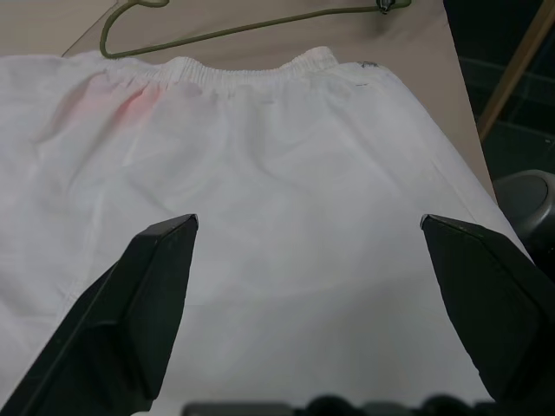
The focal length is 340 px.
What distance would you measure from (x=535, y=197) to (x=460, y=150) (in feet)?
0.547

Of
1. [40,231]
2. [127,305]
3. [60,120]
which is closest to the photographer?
[127,305]

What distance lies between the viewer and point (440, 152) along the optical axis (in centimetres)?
23.2

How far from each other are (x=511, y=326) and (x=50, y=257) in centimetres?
22.0

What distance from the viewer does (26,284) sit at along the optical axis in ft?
0.614

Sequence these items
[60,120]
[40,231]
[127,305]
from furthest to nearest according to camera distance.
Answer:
[60,120] > [40,231] > [127,305]

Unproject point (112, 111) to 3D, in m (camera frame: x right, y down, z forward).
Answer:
(-0.137, -0.083, 0.282)

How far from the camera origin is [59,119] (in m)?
0.282

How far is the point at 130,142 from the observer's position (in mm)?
254

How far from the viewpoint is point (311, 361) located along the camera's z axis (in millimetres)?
157

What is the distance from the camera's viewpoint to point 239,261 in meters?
0.191

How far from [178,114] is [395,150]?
0.166m

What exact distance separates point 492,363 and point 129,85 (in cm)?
32.7

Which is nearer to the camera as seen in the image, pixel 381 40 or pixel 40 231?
pixel 40 231

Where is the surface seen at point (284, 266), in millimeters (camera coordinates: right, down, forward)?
(4, 30, 189)

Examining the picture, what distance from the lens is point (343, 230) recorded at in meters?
0.200

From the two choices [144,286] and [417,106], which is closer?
[144,286]

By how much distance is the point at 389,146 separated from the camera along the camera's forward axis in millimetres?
235

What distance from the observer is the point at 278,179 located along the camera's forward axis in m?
0.225

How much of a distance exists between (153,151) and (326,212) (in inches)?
5.20

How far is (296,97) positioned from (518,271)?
0.235 m

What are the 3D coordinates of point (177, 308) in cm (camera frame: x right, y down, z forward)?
(-2.5, 2.4, 8.5)

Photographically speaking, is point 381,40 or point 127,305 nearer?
point 127,305
